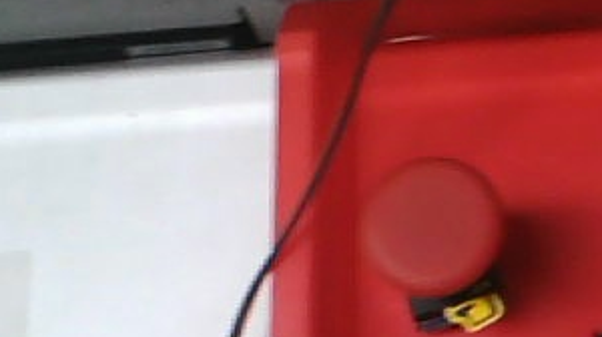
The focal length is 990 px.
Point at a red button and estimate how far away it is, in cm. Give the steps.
Position in the image: (432, 221)
Edge pixels: (386, 275), (485, 176)
Apparent size = sqrt((485 - 386)^2 + (275 - 176)^2) = 140 px
Real size: about 3.7 cm
Distance = focal length * real size / apparent size = 990 * 3.7 / 140 = 26.2 cm
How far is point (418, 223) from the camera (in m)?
0.263
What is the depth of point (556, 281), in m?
0.325
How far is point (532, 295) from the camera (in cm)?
32.4
